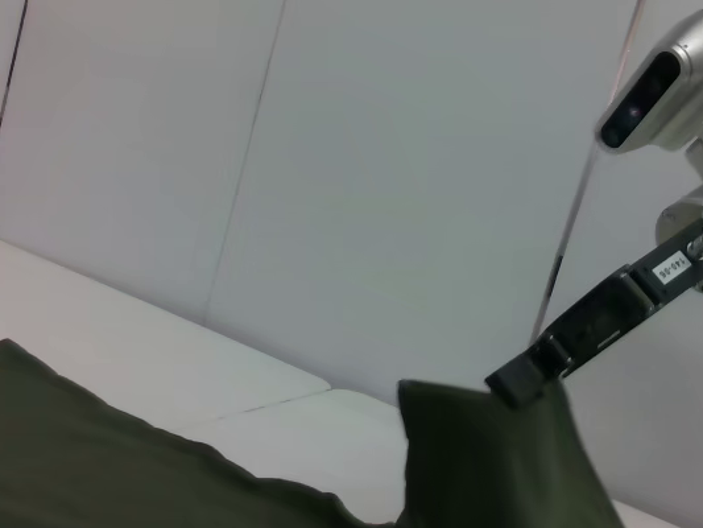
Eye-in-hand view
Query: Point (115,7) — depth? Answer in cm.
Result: About 104.4 cm from the camera.
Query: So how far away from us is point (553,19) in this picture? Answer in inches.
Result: Close to 32.0 in.
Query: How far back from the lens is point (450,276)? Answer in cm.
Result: Somewhere near 85.4 cm.
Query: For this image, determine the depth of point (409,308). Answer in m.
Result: About 0.872 m.
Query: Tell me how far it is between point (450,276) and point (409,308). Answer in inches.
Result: I'd say 2.3 in.
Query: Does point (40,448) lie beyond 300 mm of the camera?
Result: Yes
